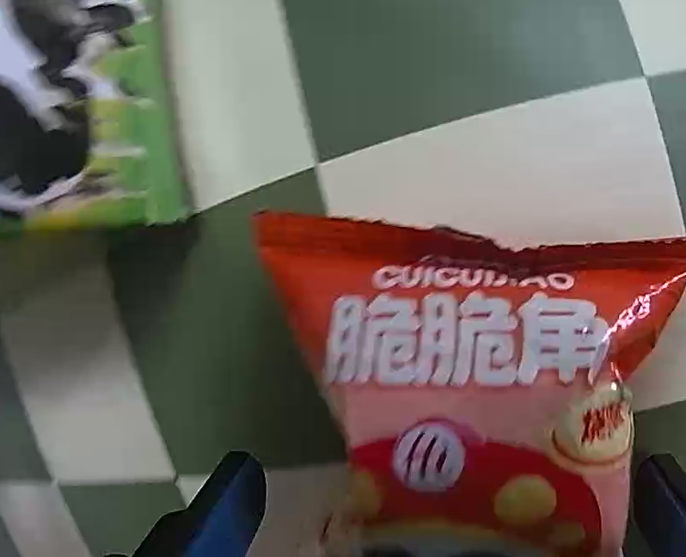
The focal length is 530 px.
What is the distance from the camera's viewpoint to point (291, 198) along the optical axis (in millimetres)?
129

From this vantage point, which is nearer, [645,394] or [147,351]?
[645,394]

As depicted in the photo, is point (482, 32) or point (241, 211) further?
point (241, 211)

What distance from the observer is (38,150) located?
0.097 metres

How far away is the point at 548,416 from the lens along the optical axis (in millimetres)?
77

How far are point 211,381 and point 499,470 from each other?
0.092 m

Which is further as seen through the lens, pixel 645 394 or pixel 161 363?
pixel 161 363

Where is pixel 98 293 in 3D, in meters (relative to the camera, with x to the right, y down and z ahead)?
(-0.080, 0.004, 0.159)

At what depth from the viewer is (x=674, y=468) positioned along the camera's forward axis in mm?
87

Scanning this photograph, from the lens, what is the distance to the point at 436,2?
10.9 centimetres

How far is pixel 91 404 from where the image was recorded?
16.9 centimetres

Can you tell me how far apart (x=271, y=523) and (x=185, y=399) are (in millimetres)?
45

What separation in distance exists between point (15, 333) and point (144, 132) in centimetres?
11.3

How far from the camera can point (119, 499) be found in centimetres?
17.3

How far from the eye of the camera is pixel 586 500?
7.6 centimetres

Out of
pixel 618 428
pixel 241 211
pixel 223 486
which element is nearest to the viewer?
pixel 618 428

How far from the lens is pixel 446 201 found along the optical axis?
11.4 centimetres

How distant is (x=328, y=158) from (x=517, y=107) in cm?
4.5

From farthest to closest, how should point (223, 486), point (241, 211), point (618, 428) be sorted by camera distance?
1. point (241, 211)
2. point (223, 486)
3. point (618, 428)

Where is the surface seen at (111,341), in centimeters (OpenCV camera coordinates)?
(-7.6, 1.9, 16.0)

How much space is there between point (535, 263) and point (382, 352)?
0.031 metres

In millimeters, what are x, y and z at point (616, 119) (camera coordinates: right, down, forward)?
(56, -35, 98)

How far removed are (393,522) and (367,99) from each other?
0.090 metres
